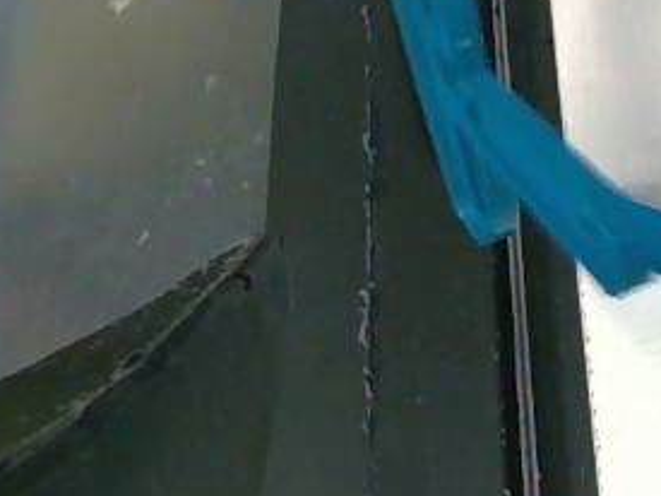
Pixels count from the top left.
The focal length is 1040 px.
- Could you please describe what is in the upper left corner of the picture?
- It is a smooth greyish surface with small pale specks on it.
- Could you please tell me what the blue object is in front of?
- Mostly a dark surface
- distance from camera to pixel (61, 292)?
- 0.614 m
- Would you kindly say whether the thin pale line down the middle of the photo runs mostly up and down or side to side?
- It runs mostly up and down.
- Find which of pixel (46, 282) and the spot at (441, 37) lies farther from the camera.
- pixel (46, 282)
